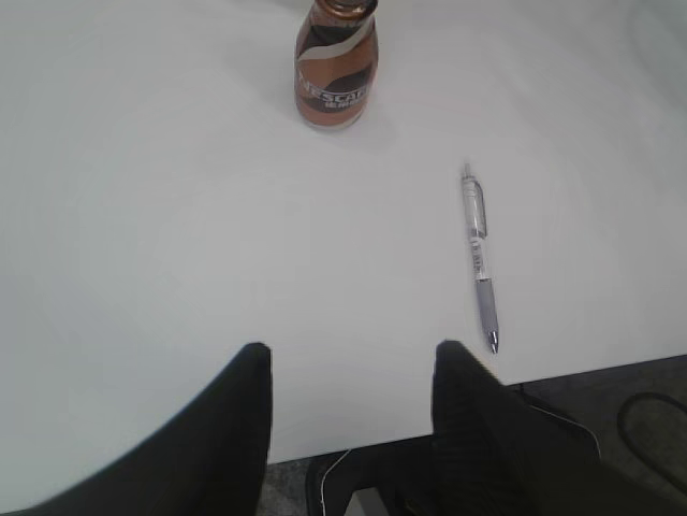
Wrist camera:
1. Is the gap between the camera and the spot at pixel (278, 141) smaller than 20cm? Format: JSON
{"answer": false}
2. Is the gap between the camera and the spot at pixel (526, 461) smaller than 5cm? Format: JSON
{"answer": false}
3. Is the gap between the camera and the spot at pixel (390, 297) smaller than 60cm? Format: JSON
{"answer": true}
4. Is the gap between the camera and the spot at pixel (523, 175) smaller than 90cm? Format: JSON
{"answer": true}
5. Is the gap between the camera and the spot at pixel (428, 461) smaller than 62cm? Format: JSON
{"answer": false}
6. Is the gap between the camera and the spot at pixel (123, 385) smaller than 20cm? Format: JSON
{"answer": false}
